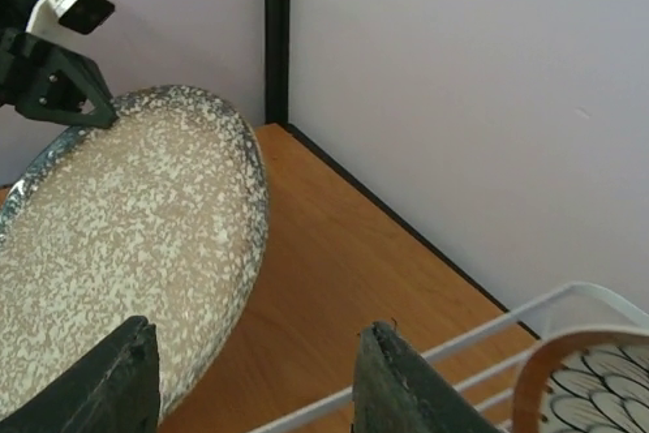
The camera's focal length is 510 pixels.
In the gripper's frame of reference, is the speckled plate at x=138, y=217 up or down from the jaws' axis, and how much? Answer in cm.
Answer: down by 12.7 cm
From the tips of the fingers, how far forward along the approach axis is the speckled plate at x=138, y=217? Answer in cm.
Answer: roughly 23.3 cm
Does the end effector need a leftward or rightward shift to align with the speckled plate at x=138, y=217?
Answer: left
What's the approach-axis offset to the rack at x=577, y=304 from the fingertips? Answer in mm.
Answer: roughly 236 mm
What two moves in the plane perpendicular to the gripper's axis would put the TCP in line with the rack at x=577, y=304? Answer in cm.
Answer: right by 25.0 cm / down by 20.9 cm
